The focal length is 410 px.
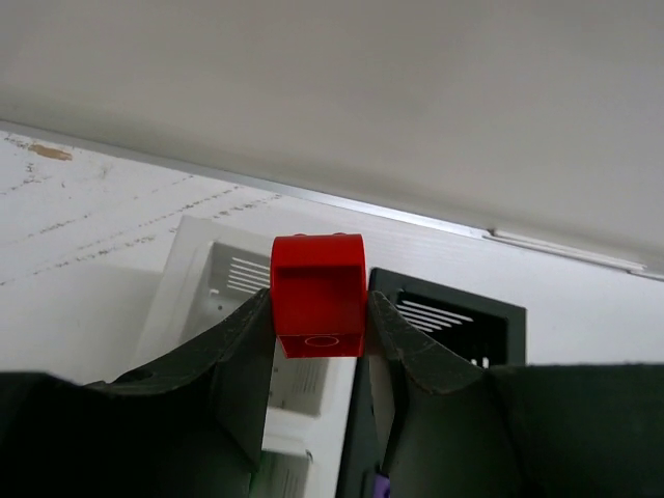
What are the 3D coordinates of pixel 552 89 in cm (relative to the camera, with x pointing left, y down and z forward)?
(-14.4, -10.9, 26.6)

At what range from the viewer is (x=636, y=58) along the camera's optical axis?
0.24m

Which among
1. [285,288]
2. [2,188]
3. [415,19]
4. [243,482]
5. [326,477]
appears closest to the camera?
[243,482]

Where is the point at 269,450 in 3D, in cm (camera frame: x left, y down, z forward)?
(3.1, 9.3, 19.2)

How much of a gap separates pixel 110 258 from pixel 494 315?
283mm

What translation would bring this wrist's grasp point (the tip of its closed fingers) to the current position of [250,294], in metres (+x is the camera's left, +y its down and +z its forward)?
(0.056, 0.012, 0.146)

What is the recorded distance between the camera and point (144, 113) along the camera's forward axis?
0.33m

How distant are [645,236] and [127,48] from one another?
53.4 centimetres

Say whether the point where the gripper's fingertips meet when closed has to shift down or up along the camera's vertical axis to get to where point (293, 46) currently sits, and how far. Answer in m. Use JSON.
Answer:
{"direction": "up", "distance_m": 0.149}

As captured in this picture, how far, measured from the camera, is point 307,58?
0.866ft

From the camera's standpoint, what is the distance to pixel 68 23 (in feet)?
0.84

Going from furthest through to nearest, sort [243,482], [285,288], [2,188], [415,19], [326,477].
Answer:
1. [2,188]
2. [415,19]
3. [326,477]
4. [285,288]
5. [243,482]

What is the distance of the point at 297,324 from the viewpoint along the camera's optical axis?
0.453ft

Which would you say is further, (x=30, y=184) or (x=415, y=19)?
(x=30, y=184)

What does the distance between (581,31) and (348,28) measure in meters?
0.13

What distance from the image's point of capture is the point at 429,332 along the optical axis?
0.32m

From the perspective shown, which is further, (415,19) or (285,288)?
(415,19)

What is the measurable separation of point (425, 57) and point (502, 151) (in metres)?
0.12

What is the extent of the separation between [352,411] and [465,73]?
21.9cm

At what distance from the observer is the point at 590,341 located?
43.2 cm

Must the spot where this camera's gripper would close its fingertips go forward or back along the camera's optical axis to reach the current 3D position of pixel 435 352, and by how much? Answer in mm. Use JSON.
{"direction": "back", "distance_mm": 62}

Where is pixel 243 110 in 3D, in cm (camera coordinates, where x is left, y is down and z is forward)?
(7.2, -11.4, 31.8)

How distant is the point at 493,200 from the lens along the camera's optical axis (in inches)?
16.23

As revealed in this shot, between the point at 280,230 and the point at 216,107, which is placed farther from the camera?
the point at 280,230

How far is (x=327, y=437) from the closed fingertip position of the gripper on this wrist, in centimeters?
8.8

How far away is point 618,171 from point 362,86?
236 mm

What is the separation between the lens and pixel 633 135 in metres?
0.30
